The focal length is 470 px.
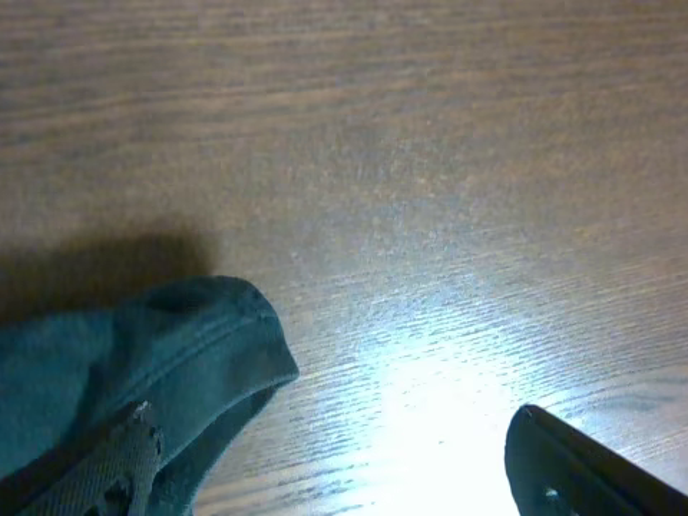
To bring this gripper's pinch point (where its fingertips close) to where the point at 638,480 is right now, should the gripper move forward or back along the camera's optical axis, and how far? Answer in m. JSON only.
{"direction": "back", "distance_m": 0.031}

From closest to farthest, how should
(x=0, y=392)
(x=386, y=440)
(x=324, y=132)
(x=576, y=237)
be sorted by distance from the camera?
(x=0, y=392) → (x=324, y=132) → (x=386, y=440) → (x=576, y=237)

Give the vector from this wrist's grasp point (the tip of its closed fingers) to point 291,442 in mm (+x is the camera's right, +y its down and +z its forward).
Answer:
(-19, 42, 99)

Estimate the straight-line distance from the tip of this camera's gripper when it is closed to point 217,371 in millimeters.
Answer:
73

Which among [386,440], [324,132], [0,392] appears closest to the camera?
[0,392]

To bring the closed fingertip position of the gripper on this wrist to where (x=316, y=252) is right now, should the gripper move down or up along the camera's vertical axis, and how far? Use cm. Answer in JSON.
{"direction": "up", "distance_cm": 3.7}

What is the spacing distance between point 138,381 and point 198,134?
9.0 cm

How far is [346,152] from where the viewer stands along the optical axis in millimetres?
188

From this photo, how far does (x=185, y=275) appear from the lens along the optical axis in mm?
174

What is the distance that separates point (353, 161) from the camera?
0.622 feet

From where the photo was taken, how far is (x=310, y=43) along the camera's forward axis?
0.18 meters

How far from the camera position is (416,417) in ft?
0.69

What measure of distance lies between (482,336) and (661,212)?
0.12 meters

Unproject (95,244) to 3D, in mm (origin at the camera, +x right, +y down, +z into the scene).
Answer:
(-89, -5, 163)

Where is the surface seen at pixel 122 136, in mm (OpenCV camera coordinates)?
(-79, -43, 162)

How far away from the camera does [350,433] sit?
0.20 meters

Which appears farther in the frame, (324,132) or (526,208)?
(526,208)

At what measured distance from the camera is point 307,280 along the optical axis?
18.9 cm

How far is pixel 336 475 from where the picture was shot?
20.2cm

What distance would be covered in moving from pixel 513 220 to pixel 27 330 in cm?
19.9

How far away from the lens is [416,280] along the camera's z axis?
8.02 inches

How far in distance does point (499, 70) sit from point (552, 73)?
0.03 m

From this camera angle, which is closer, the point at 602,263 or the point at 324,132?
the point at 324,132

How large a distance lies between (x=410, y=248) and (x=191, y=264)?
0.09 m

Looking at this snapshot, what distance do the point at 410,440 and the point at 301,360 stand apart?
0.07 meters

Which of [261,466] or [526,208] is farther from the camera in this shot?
[526,208]

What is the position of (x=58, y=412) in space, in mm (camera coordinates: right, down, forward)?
(-96, 52, 152)
